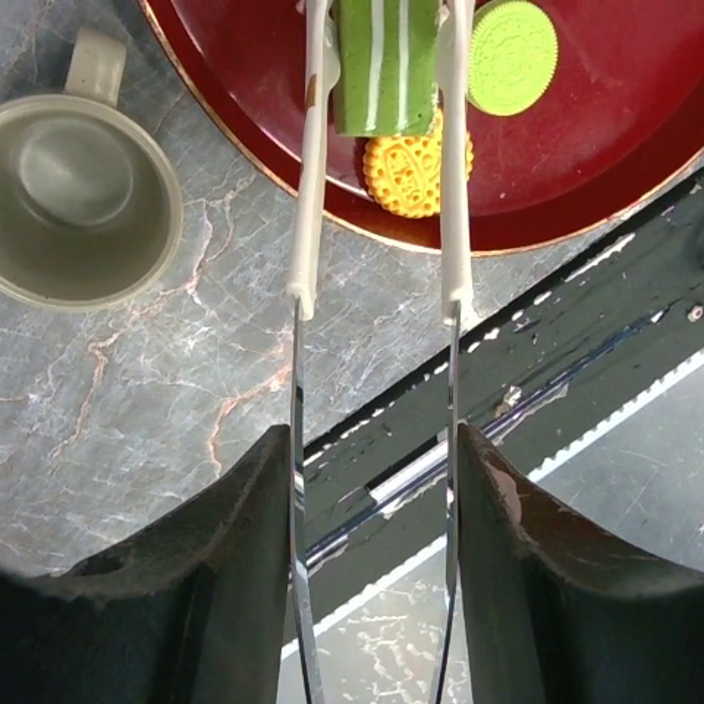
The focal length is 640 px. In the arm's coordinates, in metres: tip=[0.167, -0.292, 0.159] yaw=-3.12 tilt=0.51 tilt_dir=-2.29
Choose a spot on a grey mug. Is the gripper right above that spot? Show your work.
Grey mug: at (63, 198)
Where the gripper would land: (252, 239)
Gap right in the image ≈ -0.068 m
Gap up in the image ≈ 0.027 m
Image right, in the arm's axes = (cos(yaw), sin(yaw)) = (cos(-3.12), sin(-3.12)) = (-1.000, -0.022)
Image up, in the arm's axes = (-sin(yaw), cos(yaw)) = (0.022, -1.000)
Move = gap right × image right + gap up × image up = -0.068 × (-1.000, -0.022) + 0.027 × (0.022, -1.000) = (0.069, -0.026) m
New position = tip + move = (0.167, -0.292) + (0.069, -0.026) = (0.236, -0.318) m
Distance to move = √(0.069² + (-0.026)²) = 0.074 m
Lined up (within 0.02 m)? 0.074 ≥ 0.02, so no
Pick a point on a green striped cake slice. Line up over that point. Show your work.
Green striped cake slice: at (385, 68)
Where the gripper would land: (252, 239)
Gap right in the image ≈ 0.044 m
Gap up in the image ≈ 0.069 m
Image right, in the arm's axes = (cos(yaw), sin(yaw)) = (cos(-3.12), sin(-3.12)) = (-1.000, -0.022)
Image up, in the arm's axes = (-sin(yaw), cos(yaw)) = (0.022, -1.000)
Move = gap right × image right + gap up × image up = 0.044 × (-1.000, -0.022) + 0.069 × (0.022, -1.000) = (-0.042, -0.070) m
New position = tip + move = (0.167, -0.292) + (-0.042, -0.070) = (0.125, -0.362) m
Distance to move = √((-0.042)² + (-0.070)²) = 0.082 m
Lined up before the move (within 0.02 m)? 0.082 ≥ 0.02, so no
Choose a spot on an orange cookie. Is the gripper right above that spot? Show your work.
Orange cookie: at (404, 163)
Where the gripper would land: (252, 239)
Gap right in the image ≈ 0.063 m
Gap up in the image ≈ 0.030 m
Image right, in the arm's axes = (cos(yaw), sin(yaw)) = (cos(-3.12), sin(-3.12)) = (-1.000, -0.022)
Image up, in the arm's axes = (-sin(yaw), cos(yaw)) = (0.022, -1.000)
Move = gap right × image right + gap up × image up = 0.063 × (-1.000, -0.022) + 0.030 × (0.022, -1.000) = (-0.062, -0.031) m
New position = tip + move = (0.167, -0.292) + (-0.062, -0.031) = (0.105, -0.323) m
Distance to move = √((-0.062)² + (-0.031)²) = 0.069 m
Lined up (within 0.02 m)? 0.069 ≥ 0.02, so no
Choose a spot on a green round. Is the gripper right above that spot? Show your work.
Green round: at (512, 56)
Where the gripper would land: (252, 239)
Gap right in the image ≈ 0.111 m
Gap up in the image ≈ 0.069 m
Image right, in the arm's axes = (cos(yaw), sin(yaw)) = (cos(-3.12), sin(-3.12)) = (-1.000, -0.022)
Image up, in the arm's axes = (-sin(yaw), cos(yaw)) = (0.022, -1.000)
Move = gap right × image right + gap up × image up = 0.111 × (-1.000, -0.022) + 0.069 × (0.022, -1.000) = (-0.109, -0.071) m
New position = tip + move = (0.167, -0.292) + (-0.109, -0.071) = (0.058, -0.363) m
Distance to move = √((-0.109)² + (-0.071)²) = 0.130 m
Lined up (within 0.02 m)? 0.130 ≥ 0.02, so no
